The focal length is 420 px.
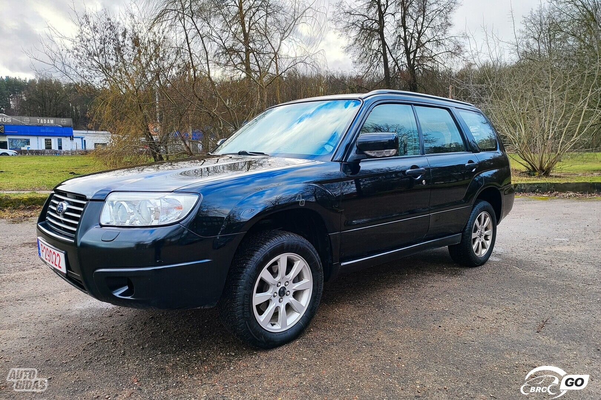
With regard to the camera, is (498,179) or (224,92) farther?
(224,92)

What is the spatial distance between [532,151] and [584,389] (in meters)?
14.4

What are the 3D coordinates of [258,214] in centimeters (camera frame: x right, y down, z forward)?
(-26, 9, 256)

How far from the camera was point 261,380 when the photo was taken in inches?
92.7

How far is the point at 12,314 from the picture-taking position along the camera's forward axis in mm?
3291

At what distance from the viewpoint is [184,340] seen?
2.85m

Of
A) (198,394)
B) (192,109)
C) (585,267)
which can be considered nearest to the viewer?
(198,394)

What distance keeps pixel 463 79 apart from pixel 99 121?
1366 cm

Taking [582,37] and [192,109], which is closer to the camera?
[192,109]

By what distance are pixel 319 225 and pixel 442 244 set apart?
170 centimetres

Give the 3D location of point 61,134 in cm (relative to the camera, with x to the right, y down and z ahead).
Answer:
(-3931, -1084, 6944)

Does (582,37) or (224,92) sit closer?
(224,92)

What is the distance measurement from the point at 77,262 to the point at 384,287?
8.69 feet

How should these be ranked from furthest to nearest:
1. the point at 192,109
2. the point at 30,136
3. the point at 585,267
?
the point at 30,136 > the point at 192,109 > the point at 585,267

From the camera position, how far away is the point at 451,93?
17.0 meters

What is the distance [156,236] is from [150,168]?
35.0 inches

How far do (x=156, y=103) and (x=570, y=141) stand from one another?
13076 mm

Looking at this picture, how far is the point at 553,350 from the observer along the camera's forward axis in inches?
107

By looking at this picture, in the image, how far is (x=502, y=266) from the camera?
4707 millimetres

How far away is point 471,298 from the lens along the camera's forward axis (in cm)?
368

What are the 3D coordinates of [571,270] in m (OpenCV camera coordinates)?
(2.90, 0.76, 4.51)

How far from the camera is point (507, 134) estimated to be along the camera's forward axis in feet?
49.3

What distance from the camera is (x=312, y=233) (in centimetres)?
306
